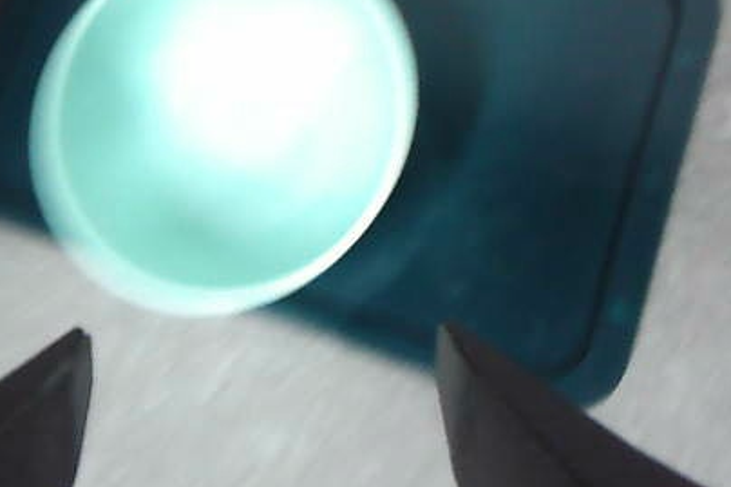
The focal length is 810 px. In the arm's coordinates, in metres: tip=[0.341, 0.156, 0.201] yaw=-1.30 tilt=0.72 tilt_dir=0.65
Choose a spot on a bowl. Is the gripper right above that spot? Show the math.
Bowl: pixel (223, 113)
Where the gripper would land: (414, 381)
Error right in the image ≈ -0.067 m
Error up in the image ≈ 0.099 m
Image right, in the arm's axes = (cos(yaw), sin(yaw)) = (cos(-1.30), sin(-1.30)) = (0.267, -0.964)
Image up, in the arm's axes = (-sin(yaw), cos(yaw)) = (0.964, 0.267)
Move = error right * image right + error up * image up = -0.067 * (0.267, -0.964) + 0.099 * (0.964, 0.267) = (0.078, 0.091) m
Goal = tip + move = (0.341, 0.156) + (0.078, 0.091) = (0.419, 0.247) m
Length of the move = sqrt(0.078^2 + 0.091^2) = 0.120 m
Lined up (within 0.02 m)? 0.120 >= 0.02, so no
